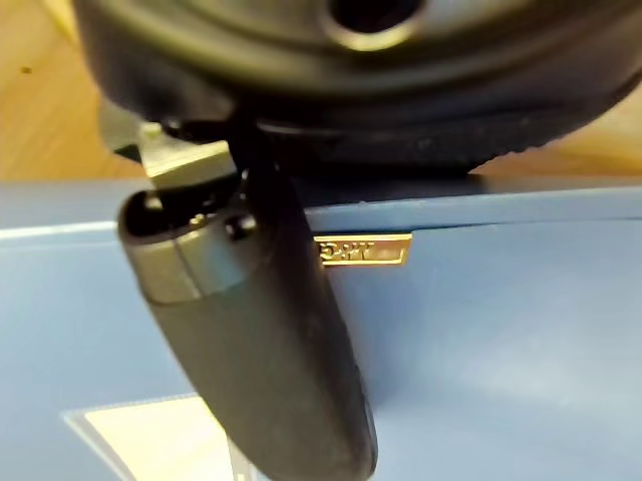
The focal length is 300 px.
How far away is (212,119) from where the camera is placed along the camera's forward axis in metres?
0.06

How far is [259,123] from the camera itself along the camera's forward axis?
0.06 meters

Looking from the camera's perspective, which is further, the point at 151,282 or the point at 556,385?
the point at 556,385

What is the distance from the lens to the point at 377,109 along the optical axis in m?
0.06

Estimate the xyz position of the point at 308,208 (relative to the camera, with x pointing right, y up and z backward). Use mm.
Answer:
(-5, 9, -80)

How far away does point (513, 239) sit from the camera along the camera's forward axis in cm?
9.3

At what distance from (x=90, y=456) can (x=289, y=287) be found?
15.4cm

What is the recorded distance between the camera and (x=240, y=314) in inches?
2.66

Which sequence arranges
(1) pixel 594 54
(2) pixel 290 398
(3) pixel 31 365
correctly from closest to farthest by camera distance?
(1) pixel 594 54
(2) pixel 290 398
(3) pixel 31 365

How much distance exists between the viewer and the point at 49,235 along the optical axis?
83mm

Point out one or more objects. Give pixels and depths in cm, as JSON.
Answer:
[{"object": "pale label", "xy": [149, 437], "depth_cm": 13.5}, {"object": "small gold label", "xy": [363, 250], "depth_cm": 9.0}, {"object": "folder", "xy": [502, 331], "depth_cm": 11.1}]

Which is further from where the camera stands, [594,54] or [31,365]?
[31,365]

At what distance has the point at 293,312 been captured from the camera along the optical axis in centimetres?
7.1

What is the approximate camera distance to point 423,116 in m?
0.06

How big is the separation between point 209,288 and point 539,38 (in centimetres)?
7.4

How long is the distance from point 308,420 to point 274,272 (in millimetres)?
48

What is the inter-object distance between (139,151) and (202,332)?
4.1cm

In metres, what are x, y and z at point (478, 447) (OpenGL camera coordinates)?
(0.074, -0.100, -0.148)
